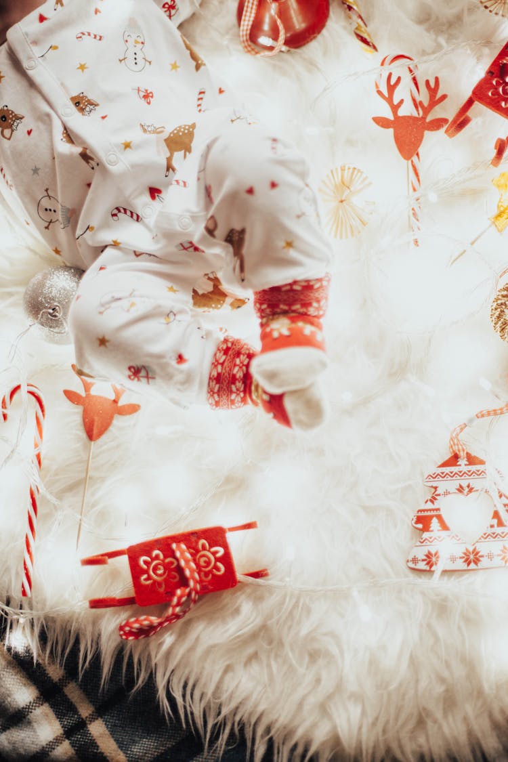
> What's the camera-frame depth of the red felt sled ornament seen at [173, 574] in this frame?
It's roughly 26.8 inches from the lens.
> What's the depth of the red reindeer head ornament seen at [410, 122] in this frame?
It's roughly 28.8 inches from the lens.
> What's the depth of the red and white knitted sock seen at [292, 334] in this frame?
It's roughly 23.8 inches from the lens.
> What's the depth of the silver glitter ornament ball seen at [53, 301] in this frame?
It's roughly 27.4 inches from the lens.
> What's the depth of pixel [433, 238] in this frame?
It's roughly 29.2 inches from the lens.
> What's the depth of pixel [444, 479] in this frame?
It's roughly 27.6 inches from the lens.
